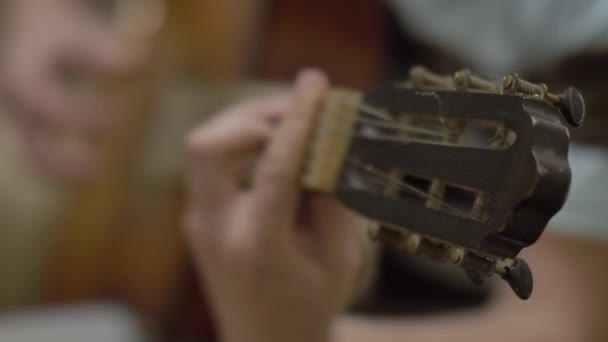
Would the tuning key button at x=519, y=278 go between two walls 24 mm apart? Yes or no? yes
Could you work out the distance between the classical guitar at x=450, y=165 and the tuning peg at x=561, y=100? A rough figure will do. roughly 74 mm
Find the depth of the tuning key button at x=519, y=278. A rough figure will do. roughly 573 mm
